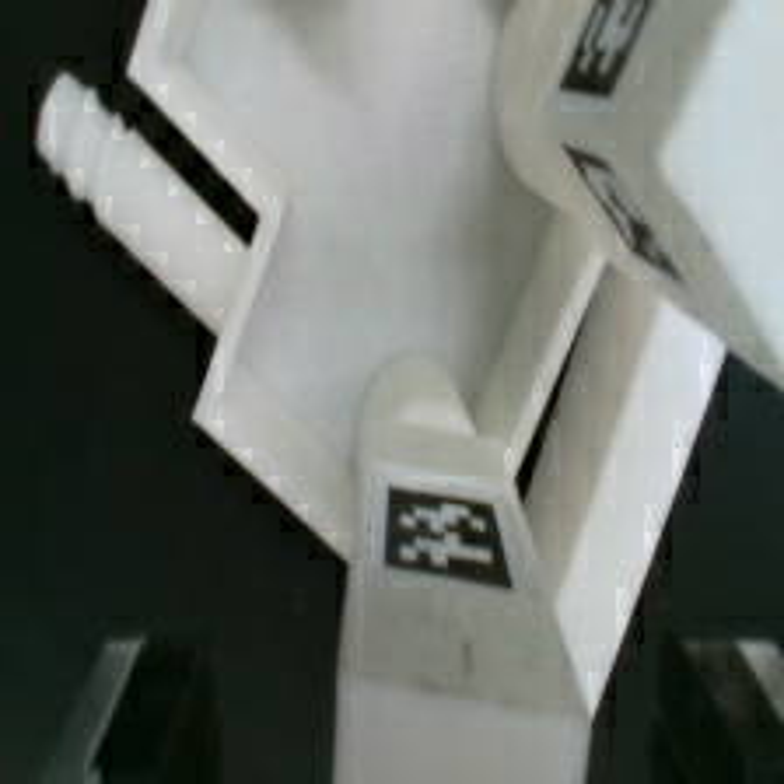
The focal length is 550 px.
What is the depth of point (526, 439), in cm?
13.5
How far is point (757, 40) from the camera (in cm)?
6.2
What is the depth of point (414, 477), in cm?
10.2
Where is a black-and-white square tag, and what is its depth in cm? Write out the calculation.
Location: (432, 533)
Edges: (391, 527), (501, 547)
Apparent span = sqrt((501 - 391)^2 + (547 - 527)^2) = 112 px
Actual span ≈ 1.8 cm
Depth = focal length * actual span / apparent span = 550 * 1.8 / 112 = 8.8 cm
